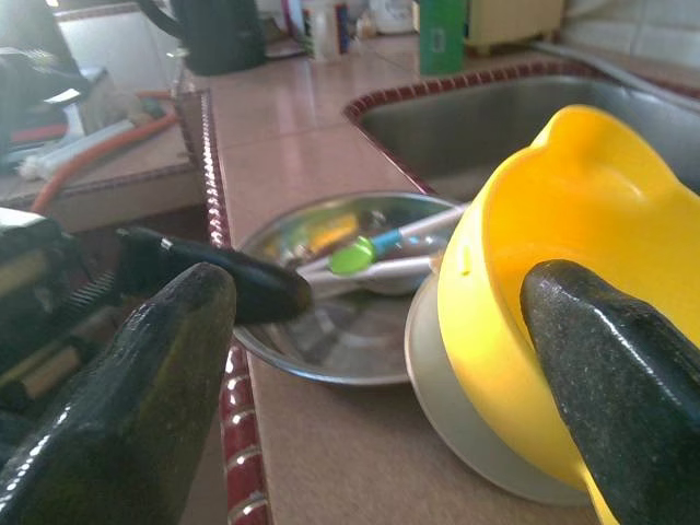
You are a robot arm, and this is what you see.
Measure how far point 149,335 and point 33,206 are from each other. I need it in centimetres. Roughly is fine. -> 68
Which is at a greater distance from the camera, point 94,152 or point 149,335? -> point 94,152
Compare point 33,206 with point 477,201: which one is closer to the camera? -> point 477,201
Could you tell me how far apart point 290,34 and point 94,152 really are? I need it in centimetres. Roughly is fine. -> 42
is point 314,138 further away than 20 cm from cam
Return a boolean. -> true
So how far away from us is point 491,337 in this picture? I need it in centimetres. Roughly is fine. -> 10
